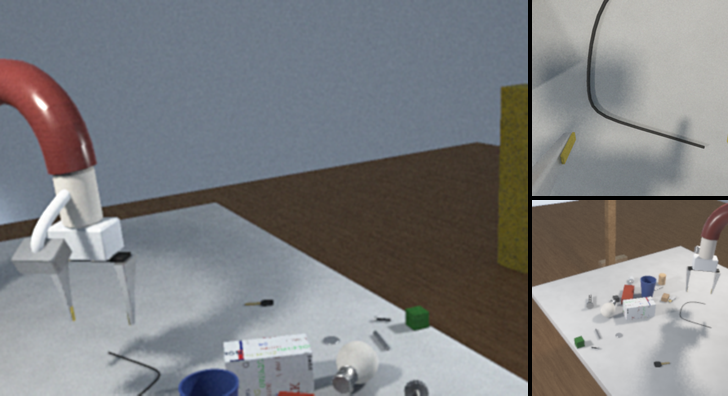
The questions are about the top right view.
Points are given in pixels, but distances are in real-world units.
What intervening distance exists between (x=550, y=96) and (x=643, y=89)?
87mm

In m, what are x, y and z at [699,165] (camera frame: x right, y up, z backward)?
(0.075, -0.072, -0.272)

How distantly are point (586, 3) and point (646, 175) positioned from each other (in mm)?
185

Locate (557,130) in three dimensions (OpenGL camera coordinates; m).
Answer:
(-0.072, -0.032, -0.265)

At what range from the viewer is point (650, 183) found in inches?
11.43

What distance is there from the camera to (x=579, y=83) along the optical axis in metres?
0.24

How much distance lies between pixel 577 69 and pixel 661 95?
0.258ft

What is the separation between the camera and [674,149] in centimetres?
26.4

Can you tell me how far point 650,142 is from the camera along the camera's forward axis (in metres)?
0.26

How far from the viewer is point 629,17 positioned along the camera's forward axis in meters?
0.20

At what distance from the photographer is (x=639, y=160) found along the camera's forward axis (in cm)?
27.5

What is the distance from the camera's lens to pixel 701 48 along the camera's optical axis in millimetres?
211

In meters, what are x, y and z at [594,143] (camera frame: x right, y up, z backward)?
(-0.037, -0.047, -0.269)

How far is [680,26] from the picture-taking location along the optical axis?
0.671ft

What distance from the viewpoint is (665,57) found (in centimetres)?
21.8

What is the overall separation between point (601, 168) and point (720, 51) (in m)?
0.17
